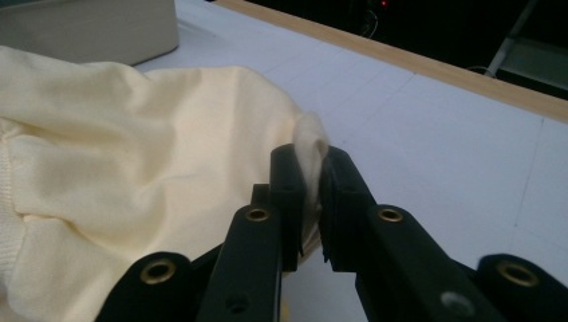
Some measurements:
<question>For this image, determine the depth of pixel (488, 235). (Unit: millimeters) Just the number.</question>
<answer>171</answer>
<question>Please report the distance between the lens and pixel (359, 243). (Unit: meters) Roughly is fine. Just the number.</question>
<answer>0.08</answer>
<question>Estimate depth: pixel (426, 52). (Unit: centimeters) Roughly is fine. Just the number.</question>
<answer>150</answer>
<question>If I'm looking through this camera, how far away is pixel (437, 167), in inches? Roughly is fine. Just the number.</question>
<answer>8</answer>
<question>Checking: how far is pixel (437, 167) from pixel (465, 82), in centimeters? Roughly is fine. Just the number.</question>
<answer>20</answer>
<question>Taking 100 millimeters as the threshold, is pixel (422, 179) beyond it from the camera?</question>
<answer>Yes</answer>
